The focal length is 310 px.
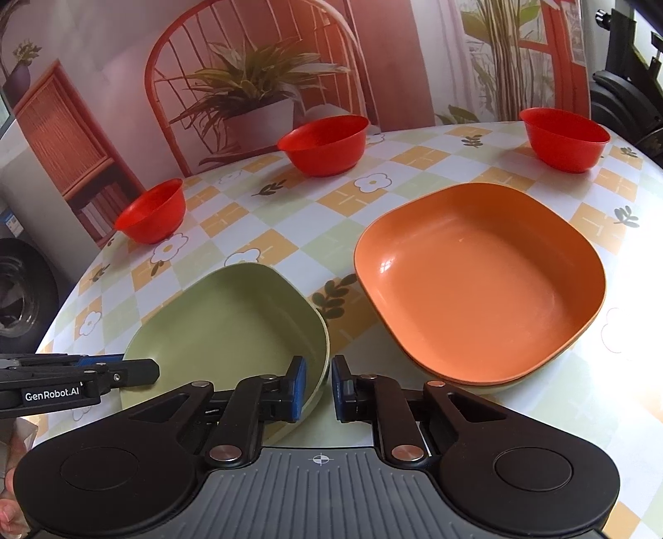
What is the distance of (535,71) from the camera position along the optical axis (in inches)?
15.24

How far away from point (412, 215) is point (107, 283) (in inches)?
15.57

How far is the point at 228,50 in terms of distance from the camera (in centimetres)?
42.0

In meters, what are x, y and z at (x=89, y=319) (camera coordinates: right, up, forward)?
(-0.292, -0.038, 0.318)

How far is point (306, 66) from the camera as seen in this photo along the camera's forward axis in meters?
0.459

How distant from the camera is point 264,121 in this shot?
0.546 metres

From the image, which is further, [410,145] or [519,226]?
[410,145]

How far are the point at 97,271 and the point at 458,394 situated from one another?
0.514 m

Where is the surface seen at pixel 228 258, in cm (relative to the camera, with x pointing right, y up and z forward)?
(-9.2, 3.3, 30.8)

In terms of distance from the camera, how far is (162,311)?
0.204m

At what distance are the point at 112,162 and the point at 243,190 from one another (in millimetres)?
429

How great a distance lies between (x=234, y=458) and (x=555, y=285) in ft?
0.690

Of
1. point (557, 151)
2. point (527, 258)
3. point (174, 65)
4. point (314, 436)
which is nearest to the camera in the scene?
point (314, 436)

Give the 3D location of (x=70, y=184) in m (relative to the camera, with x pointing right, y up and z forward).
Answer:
(-0.613, 0.262, 0.554)

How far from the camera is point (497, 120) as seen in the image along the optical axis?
0.492 meters

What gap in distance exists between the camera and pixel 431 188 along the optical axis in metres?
0.291

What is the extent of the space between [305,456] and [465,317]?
157mm

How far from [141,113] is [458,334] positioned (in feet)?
2.198

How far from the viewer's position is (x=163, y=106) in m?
0.487

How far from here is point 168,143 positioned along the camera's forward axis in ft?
1.828

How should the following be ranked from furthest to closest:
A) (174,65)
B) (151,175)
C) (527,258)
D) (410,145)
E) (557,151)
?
(151,175), (174,65), (410,145), (557,151), (527,258)

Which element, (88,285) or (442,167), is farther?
(88,285)

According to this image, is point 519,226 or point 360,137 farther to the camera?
point 360,137
